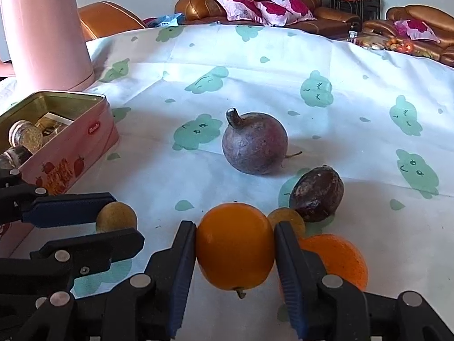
(1) How wide is the dark purple wrinkled fruit located at x=253, y=137 from the gripper's point of view?
Solution: Approximately 1.9 inches
